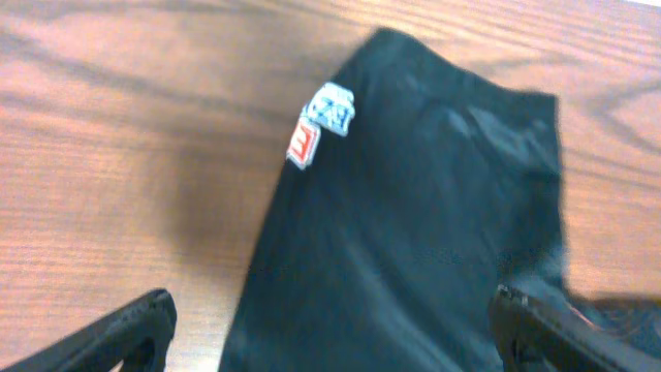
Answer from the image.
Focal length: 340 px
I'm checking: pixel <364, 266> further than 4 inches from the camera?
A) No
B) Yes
B)
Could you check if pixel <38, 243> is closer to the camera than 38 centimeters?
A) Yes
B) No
A)
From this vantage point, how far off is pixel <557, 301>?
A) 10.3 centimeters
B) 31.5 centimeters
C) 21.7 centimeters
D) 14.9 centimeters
C)
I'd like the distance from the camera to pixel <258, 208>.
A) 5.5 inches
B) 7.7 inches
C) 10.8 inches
B)
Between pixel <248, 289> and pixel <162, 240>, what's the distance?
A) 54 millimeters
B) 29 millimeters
A)
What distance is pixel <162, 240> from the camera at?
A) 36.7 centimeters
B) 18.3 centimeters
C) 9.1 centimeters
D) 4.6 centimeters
B)
